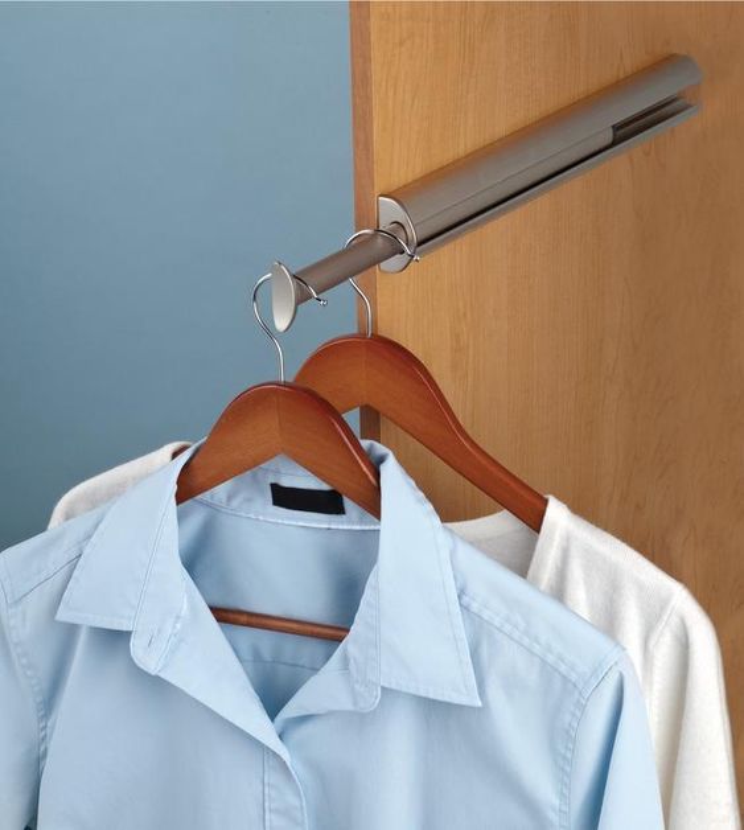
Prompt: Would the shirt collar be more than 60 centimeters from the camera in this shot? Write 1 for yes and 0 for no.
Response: 1

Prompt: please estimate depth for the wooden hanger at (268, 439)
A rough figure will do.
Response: 126 centimeters.

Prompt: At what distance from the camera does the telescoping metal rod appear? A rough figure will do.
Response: 125 centimeters.

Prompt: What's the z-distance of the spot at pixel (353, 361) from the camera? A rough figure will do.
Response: 131 centimeters.

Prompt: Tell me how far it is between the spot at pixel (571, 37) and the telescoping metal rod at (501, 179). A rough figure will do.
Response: 12 centimeters.

